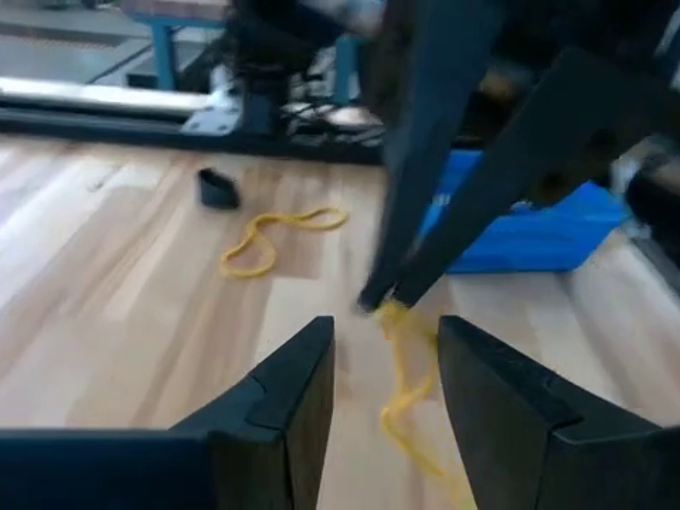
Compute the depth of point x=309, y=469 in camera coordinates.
7.4 cm
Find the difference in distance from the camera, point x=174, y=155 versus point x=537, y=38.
37.2 cm
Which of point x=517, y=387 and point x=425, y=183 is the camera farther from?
point x=425, y=183
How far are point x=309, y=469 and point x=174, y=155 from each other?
47.4 cm
